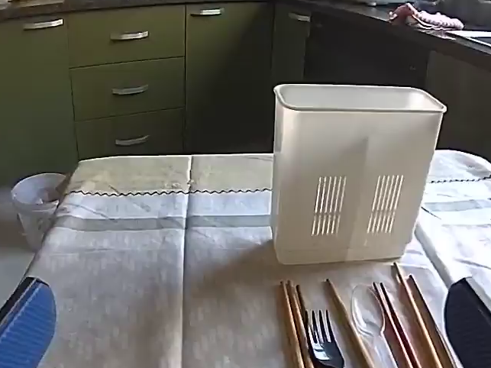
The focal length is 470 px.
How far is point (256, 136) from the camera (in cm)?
223.7
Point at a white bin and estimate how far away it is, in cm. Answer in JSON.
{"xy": [351, 150], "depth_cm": 38.5}
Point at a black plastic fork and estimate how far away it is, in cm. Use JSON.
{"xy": [321, 343], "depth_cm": 33.9}
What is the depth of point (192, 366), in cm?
32.2
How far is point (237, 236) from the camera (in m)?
0.48
